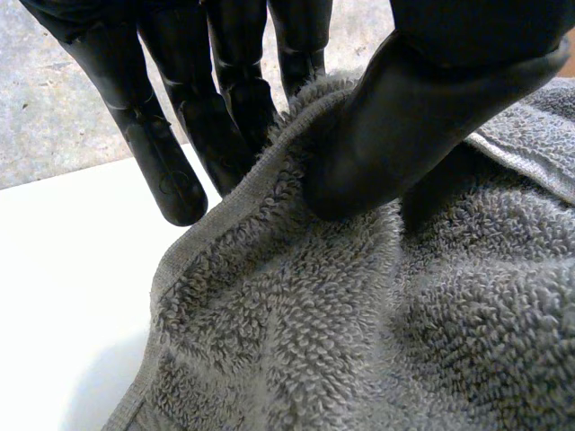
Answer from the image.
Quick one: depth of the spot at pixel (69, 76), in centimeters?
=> 48.5 centimeters
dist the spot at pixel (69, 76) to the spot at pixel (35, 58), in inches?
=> 1.6 inches
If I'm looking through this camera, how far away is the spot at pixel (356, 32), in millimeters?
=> 744 millimeters
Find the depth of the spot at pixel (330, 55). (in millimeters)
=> 723 millimeters
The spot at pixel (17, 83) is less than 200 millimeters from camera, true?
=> no
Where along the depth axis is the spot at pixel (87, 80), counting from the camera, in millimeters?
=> 498 millimeters
